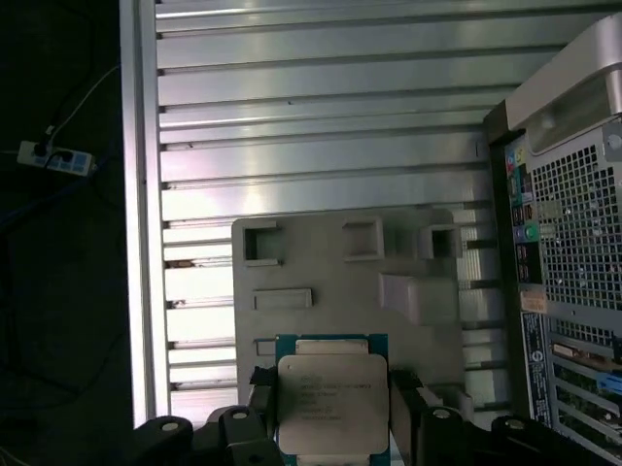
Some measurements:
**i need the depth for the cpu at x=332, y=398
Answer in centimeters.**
~14.2 cm

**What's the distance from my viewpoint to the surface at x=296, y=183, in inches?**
~15.2 in

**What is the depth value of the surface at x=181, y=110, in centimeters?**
~39.2 cm

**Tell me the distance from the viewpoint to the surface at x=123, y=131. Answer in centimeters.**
~39.0 cm

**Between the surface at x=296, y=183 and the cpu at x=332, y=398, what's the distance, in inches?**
~10.6 in

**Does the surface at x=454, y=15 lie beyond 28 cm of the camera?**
yes

